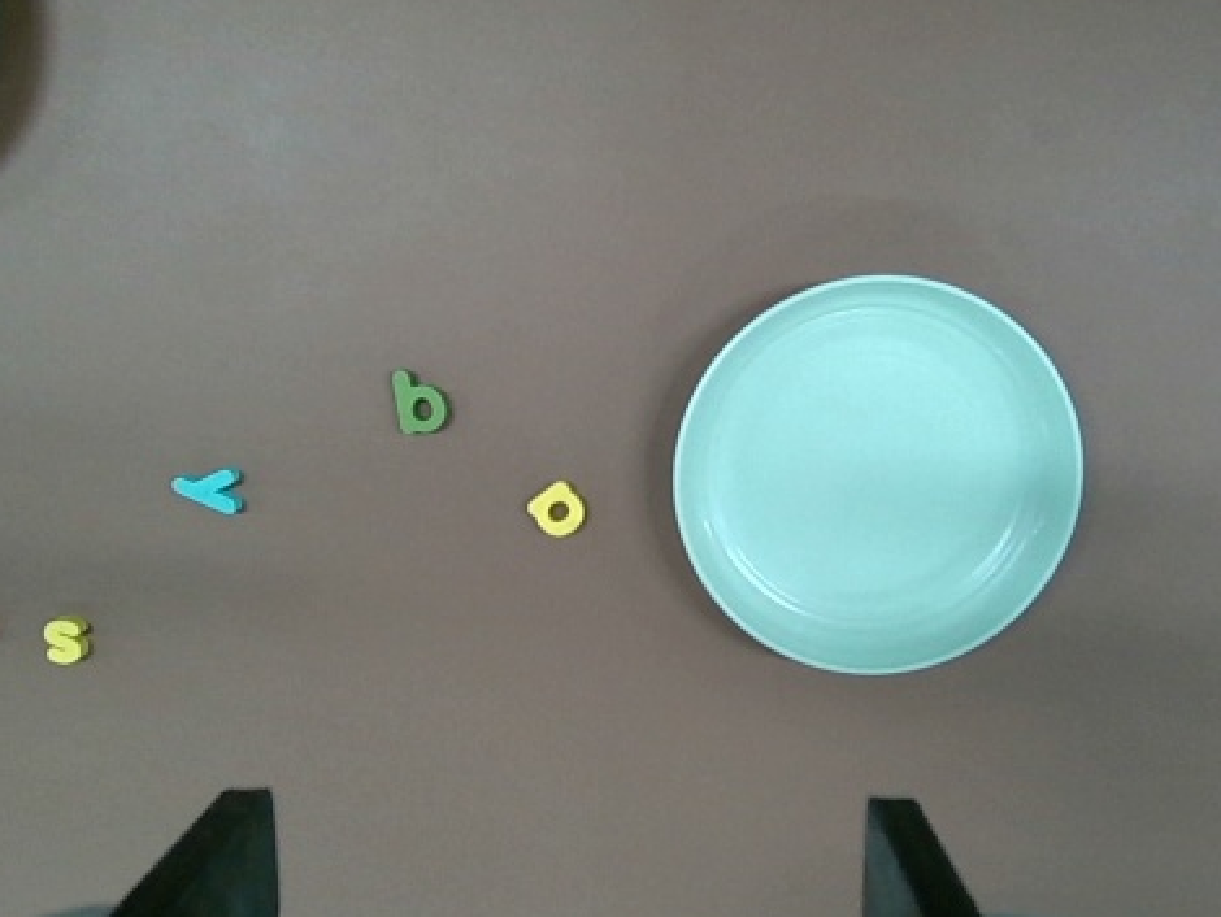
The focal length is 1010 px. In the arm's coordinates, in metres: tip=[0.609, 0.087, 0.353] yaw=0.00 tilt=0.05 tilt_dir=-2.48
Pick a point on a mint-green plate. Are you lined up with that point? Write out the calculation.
Mint-green plate: pixel (879, 461)
Going straight down, the gripper lands at: (646, 467)
Gap right in the image: about 0.118 m
Gap up in the image: about 0.003 m
Image right, in the arm's axes = (cos(yaw), sin(yaw)) = (cos(0.00), sin(0.00)) = (1.000, 0.000)
Image up, in the arm's axes = (-sin(yaw), cos(yaw)) = (0.000, 1.000)
Move = gap right * image right + gap up * image up = 0.118 * (1.000, 0.000) + 0.003 * (0.000, 1.000) = (0.118, 0.003) m
New position = tip + move = (0.609, 0.087) + (0.118, 0.003) = (0.727, 0.090) m
Length of the move = sqrt(0.118^2 + 0.003^2) = 0.118 m
Lined up (within 0.02 m)? 0.118 >= 0.02, so no
